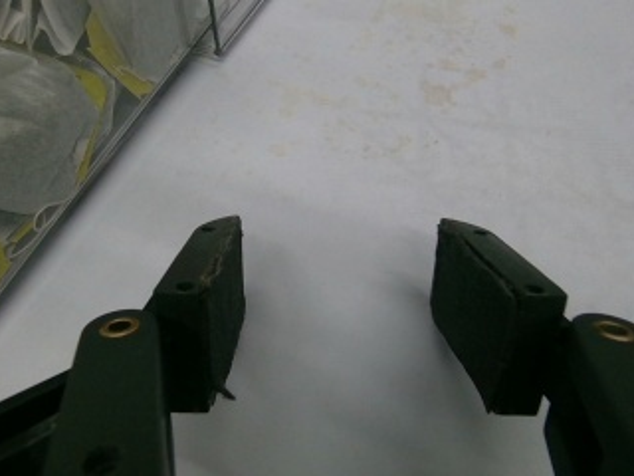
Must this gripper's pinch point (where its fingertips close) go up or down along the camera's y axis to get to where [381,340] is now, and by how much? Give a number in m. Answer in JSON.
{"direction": "down", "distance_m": 0.019}

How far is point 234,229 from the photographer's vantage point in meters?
0.09

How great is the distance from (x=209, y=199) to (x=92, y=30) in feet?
0.17

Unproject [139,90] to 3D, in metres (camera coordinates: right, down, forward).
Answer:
(-0.054, -0.045, 0.129)

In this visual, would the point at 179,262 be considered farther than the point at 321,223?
No

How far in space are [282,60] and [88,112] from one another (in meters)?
0.07

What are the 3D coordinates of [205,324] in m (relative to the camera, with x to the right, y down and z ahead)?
(-0.018, 0.014, 0.069)

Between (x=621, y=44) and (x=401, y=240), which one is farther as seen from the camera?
(x=621, y=44)

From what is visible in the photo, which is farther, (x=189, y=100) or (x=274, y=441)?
(x=189, y=100)

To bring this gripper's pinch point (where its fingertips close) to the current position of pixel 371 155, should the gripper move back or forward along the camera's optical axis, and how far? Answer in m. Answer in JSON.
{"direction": "forward", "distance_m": 0.023}

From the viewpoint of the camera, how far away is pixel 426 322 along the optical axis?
0.345 ft

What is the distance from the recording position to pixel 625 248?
0.12 m

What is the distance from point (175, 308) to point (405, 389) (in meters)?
0.06

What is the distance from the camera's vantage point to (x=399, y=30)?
16.7 cm

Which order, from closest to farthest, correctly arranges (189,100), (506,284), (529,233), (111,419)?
1. (111,419)
2. (506,284)
3. (529,233)
4. (189,100)

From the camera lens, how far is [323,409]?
9.9cm

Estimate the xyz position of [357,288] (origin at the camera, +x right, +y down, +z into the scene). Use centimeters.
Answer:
(1.1, 1.3, 11.4)

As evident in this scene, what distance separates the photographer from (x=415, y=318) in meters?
0.11

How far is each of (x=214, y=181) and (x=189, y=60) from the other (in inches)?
2.55

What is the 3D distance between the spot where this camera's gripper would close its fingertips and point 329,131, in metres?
0.05

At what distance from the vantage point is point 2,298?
0.344ft

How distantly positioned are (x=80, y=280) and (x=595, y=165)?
0.497 feet

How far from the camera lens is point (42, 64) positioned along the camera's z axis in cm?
9.8

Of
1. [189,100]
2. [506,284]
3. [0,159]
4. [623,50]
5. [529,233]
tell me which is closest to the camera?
[506,284]

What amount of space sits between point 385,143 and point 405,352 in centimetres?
6.6

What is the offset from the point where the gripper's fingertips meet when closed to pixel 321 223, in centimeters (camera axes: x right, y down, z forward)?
(-0.4, -1.0, -0.2)

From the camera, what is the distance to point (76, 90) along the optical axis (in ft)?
0.35
